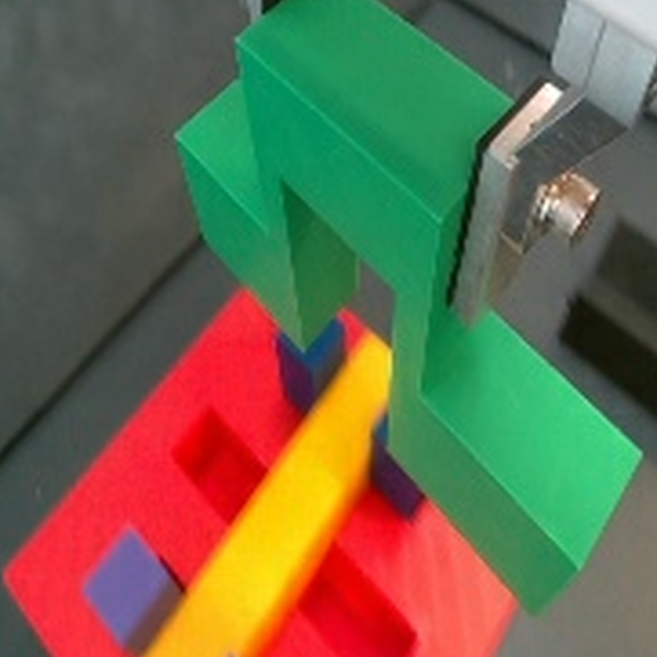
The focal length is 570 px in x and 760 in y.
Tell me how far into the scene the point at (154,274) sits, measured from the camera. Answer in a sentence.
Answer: The estimated depth of the point at (154,274) from the camera is 0.466m.
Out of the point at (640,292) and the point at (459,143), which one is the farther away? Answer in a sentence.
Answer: Of the point at (640,292) and the point at (459,143), the more remote from the camera is the point at (640,292).
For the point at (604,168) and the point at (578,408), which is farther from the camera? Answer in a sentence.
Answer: Of the point at (604,168) and the point at (578,408), the one with the larger depth is the point at (604,168).
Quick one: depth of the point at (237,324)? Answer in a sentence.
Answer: The range from the camera to the point at (237,324) is 0.392m.
